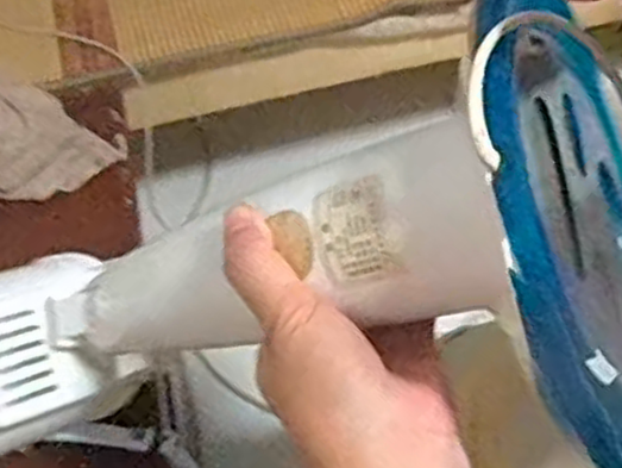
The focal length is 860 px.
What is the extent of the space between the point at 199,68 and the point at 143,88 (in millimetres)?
67

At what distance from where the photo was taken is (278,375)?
0.308 metres

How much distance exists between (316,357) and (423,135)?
0.292 ft

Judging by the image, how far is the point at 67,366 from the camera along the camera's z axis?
0.440 metres

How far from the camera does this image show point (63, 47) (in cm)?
93.4

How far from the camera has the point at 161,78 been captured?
0.928 m

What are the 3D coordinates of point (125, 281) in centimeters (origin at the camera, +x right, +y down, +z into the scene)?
(-8.9, 2.3, 41.2)

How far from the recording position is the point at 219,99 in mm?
982

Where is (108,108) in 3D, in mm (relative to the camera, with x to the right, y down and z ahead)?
(-169, -104, 717)

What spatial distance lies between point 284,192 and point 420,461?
113mm

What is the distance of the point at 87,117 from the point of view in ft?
2.302

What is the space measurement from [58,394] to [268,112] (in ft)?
2.876

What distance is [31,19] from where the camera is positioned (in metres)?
0.963

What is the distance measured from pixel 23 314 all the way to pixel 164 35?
56.7cm

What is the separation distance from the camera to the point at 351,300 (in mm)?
314

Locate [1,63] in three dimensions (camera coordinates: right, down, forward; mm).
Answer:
(-332, -183, 924)

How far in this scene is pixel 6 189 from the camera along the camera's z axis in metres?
0.667
